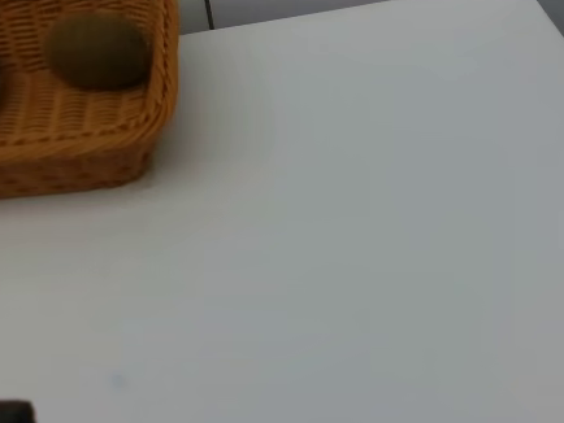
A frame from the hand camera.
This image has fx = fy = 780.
d_depth(the spot at x=386, y=31, the spot at x=228, y=352): 22.4 centimetres
